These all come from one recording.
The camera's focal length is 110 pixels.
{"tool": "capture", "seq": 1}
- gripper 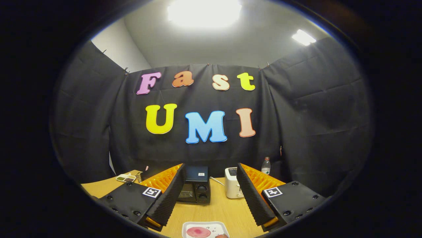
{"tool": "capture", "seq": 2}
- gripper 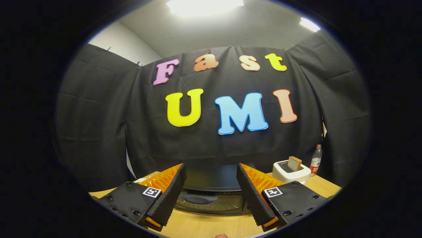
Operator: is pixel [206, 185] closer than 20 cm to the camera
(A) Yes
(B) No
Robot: B
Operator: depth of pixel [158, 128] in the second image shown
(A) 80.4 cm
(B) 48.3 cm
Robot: A
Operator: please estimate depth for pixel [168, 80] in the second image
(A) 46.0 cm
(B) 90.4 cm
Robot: B
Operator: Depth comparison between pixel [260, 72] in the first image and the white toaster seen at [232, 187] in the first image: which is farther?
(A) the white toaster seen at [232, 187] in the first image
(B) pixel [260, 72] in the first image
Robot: B
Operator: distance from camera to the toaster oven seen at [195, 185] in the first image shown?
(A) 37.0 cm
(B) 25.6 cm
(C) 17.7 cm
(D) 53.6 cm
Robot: A
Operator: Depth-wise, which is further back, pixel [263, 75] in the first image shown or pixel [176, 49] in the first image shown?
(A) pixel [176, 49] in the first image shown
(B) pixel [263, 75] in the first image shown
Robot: A
